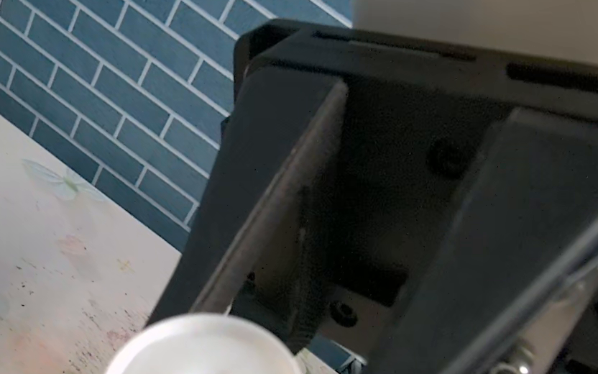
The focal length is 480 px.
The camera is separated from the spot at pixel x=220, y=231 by 81 mm.
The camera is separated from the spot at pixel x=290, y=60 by 106 mm.
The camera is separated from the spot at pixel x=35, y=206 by 510 mm.
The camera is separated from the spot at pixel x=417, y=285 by 72 mm.
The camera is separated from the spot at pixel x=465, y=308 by 70 mm.
